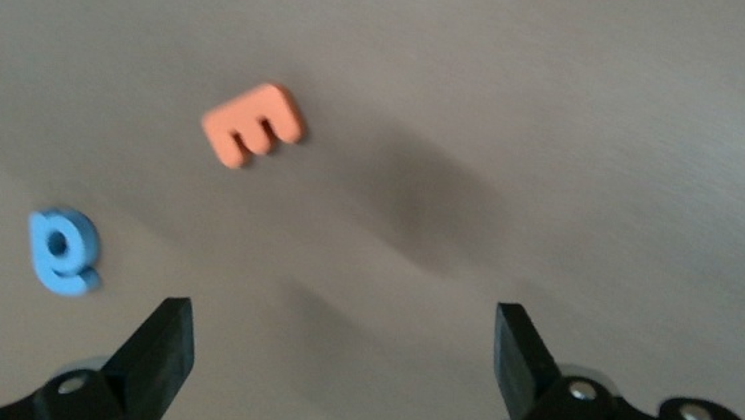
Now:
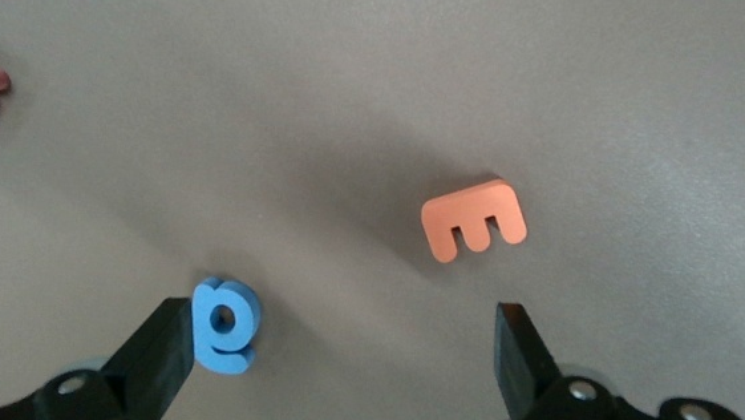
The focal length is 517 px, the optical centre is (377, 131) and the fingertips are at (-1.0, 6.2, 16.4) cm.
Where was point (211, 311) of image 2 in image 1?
[47, 237]
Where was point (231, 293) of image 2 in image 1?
[62, 219]
